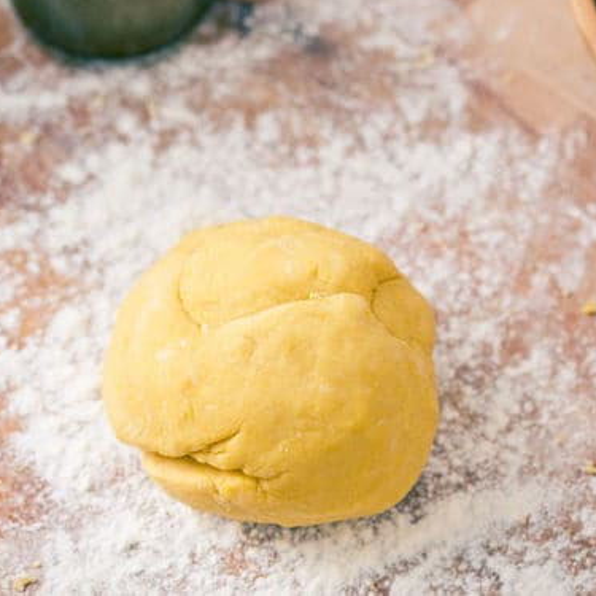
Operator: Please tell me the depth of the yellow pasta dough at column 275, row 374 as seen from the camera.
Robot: 55.8 cm
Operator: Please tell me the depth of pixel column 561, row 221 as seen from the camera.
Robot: 66.5 cm
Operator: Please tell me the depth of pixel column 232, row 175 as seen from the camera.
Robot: 67.1 cm
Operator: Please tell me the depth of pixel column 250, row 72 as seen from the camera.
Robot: 69.3 cm
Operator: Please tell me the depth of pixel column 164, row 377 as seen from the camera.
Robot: 56.7 cm
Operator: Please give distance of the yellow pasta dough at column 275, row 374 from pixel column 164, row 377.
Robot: 4.1 cm
